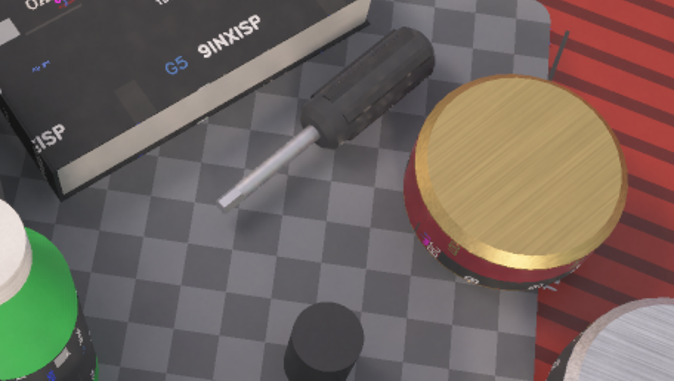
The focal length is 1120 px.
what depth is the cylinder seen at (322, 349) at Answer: 16.0 inches
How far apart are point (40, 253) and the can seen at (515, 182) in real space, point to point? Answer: 7.9 inches
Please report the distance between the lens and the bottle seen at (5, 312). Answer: 12.2 inches
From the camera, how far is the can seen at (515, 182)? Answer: 17.6 inches
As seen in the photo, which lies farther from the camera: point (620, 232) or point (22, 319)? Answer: point (620, 232)
